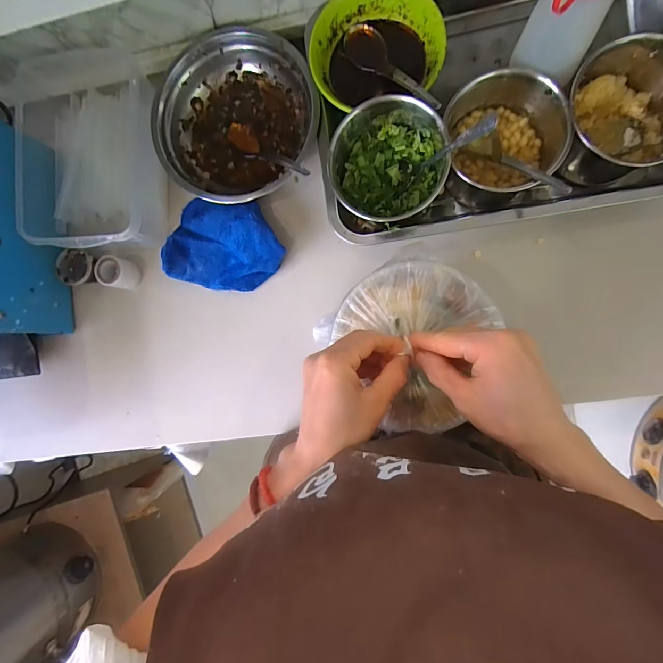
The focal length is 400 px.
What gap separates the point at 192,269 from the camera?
503 mm

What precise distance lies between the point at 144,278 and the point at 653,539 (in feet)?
1.829

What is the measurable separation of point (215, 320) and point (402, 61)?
418 mm

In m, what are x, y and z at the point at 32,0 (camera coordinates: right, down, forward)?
(-0.161, -0.178, 0.212)

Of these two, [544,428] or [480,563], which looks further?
[544,428]

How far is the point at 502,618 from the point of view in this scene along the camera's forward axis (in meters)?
0.148

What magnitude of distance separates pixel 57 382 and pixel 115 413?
0.321ft

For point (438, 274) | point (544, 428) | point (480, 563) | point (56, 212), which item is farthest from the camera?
point (56, 212)

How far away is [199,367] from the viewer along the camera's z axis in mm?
533

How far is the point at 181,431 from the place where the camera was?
52.5 centimetres

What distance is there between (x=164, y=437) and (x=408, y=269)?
1.300 ft

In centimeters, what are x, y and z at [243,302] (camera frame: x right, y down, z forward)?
(-11.5, -3.8, 51.9)

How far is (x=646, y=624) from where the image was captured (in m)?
0.142

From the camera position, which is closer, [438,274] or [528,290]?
[438,274]

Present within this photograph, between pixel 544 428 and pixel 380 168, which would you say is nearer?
pixel 544 428

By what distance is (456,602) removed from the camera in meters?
0.155

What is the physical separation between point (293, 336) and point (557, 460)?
1.139 feet

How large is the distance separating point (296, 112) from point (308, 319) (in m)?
0.259

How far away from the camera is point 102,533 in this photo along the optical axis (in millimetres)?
1046

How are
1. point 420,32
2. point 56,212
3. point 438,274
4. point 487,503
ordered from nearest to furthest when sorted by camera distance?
1. point 487,503
2. point 438,274
3. point 420,32
4. point 56,212

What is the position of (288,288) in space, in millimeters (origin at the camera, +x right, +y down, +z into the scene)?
(-56, -57, 515)

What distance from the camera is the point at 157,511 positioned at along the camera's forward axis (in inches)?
53.78

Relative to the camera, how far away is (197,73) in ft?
1.607
